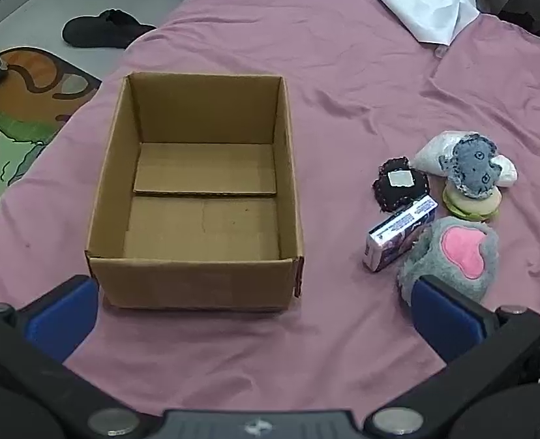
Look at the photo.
what is distance of point [218, 105] to the camera
(Unit: cm) Round it. Digits only.

46

what is distance of point [120, 282] to the camera
(Unit: cm) Round it. Digits only.

35

what is distance of point [120, 71] to the camera
(Unit: cm) Round it. Digits only.

56

